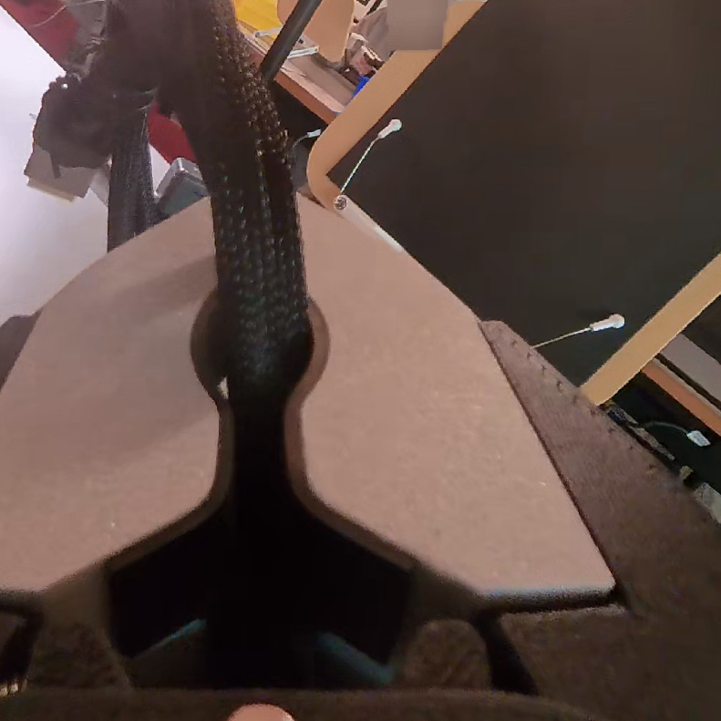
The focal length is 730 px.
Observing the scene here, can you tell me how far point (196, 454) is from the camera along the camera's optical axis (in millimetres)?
77

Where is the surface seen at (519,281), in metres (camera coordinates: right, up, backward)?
(0.123, 0.070, -0.615)

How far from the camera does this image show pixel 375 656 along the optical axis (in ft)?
0.261

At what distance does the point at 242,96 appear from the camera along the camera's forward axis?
0.087 metres

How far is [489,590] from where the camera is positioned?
7.0 cm

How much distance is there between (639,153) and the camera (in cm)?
59.9

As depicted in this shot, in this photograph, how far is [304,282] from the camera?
0.304 feet

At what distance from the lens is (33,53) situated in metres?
0.946

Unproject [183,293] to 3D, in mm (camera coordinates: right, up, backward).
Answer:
(-25, 9, -97)

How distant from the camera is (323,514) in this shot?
74 millimetres

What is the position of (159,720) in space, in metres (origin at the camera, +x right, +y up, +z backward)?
(-0.015, -0.025, -0.055)

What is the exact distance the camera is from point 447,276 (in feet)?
2.070
